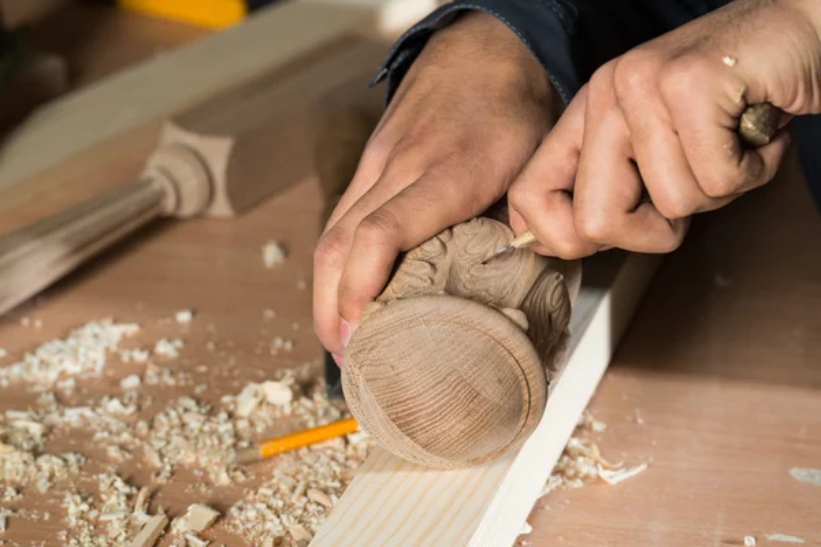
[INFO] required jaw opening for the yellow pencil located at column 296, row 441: 0.6 cm
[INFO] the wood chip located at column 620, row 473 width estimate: 0.5 cm
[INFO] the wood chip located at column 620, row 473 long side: 2.1 cm
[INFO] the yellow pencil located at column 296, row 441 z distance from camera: 72.8 cm
